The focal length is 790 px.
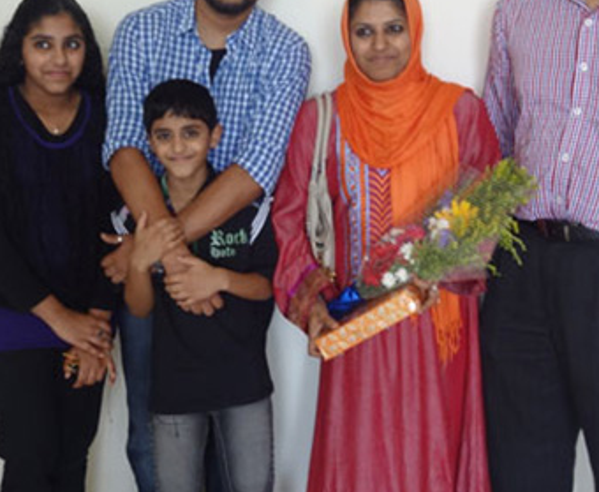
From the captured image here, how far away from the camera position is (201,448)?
6.42 ft

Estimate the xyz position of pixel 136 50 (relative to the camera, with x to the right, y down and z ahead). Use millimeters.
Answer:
(-407, -489, 1947)

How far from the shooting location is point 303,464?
249cm

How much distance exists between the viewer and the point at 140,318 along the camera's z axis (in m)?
2.07

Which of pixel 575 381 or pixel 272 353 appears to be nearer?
pixel 575 381

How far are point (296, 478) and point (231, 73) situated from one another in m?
1.28

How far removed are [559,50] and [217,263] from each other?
0.94 m

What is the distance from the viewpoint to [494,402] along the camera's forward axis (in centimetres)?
198

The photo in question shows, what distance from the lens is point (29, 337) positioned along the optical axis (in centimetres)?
200

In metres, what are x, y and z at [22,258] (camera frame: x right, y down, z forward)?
(-0.67, 0.03, 1.93)

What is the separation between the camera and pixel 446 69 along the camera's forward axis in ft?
7.19

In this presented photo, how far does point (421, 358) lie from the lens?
6.40 feet

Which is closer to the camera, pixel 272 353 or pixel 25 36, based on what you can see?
pixel 25 36

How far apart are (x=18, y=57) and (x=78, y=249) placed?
50 cm

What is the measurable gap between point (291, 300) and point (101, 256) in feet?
1.74

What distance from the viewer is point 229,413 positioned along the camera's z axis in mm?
1918

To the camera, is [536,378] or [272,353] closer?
[536,378]

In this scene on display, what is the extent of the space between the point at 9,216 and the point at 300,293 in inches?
28.8

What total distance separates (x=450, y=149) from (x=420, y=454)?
2.49ft

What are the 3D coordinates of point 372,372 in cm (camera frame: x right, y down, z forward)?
(18, 31, 198)

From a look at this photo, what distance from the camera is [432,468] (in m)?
2.00
